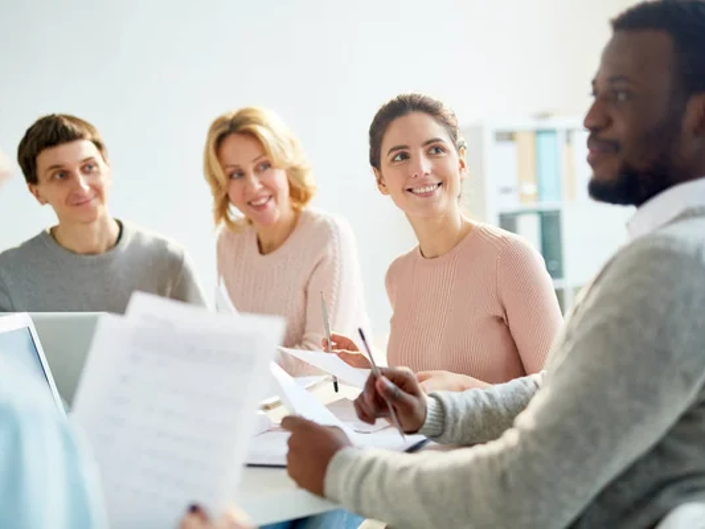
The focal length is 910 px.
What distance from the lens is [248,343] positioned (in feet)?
2.90

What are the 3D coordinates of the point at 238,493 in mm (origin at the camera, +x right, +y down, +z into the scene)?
(-160, 322, 1274)

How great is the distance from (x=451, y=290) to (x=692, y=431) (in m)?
1.09

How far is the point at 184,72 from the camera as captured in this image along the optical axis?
14.6 ft

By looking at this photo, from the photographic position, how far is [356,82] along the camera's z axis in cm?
482

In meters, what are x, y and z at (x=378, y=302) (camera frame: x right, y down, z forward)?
(0.14, 0.21, 4.94)

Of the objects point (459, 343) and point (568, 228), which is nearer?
point (459, 343)

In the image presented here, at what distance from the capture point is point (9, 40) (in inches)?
163

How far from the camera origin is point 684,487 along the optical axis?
1.05 meters

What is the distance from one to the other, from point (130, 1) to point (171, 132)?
643 mm

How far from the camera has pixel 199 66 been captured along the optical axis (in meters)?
4.47

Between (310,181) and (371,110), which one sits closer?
(310,181)

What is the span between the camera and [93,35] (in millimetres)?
4274

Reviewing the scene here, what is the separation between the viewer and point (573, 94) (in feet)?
17.7

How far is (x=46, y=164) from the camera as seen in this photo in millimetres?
2839

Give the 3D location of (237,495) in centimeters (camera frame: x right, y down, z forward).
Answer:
(-16, 32, 127)

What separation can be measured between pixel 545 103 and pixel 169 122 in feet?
7.35

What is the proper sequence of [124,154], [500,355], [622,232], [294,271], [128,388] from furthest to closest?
[622,232], [124,154], [294,271], [500,355], [128,388]

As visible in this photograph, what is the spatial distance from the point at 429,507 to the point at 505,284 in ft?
3.23

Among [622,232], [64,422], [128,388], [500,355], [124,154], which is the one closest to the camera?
[64,422]

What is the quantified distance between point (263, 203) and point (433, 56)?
248 cm

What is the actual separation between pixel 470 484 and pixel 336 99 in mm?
3880
